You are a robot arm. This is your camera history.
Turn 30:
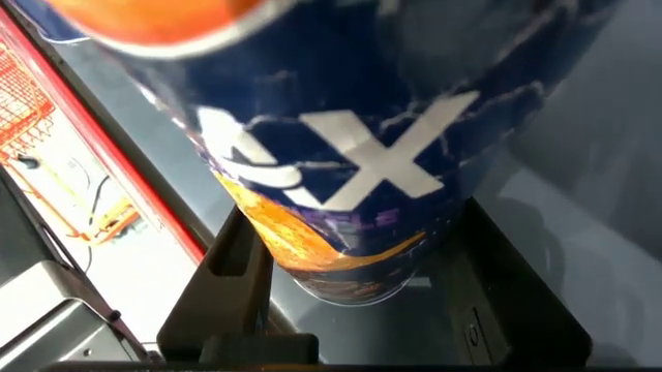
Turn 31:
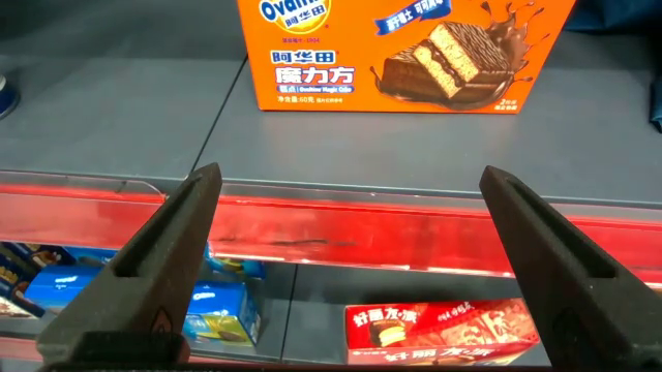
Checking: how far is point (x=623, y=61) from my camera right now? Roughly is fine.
263 millimetres.

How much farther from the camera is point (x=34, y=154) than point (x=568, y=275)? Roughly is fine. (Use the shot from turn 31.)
140 millimetres.

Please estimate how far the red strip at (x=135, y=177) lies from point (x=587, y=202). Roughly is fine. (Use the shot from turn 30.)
236 millimetres.

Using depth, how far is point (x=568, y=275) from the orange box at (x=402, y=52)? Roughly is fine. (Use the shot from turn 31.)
157 millimetres.

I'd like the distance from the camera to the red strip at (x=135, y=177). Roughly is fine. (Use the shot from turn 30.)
183 millimetres.

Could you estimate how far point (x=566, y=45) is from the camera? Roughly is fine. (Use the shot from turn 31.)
280 millimetres.

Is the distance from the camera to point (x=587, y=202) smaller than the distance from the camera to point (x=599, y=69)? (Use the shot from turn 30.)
Yes.

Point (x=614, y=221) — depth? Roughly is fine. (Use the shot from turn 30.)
164 millimetres.

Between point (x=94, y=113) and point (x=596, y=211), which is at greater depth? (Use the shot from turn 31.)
Point (x=94, y=113).

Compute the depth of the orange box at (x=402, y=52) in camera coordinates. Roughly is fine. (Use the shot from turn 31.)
198 millimetres.

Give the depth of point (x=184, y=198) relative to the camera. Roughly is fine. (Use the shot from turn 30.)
178 millimetres.

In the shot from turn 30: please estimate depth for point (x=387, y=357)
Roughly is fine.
150 millimetres.

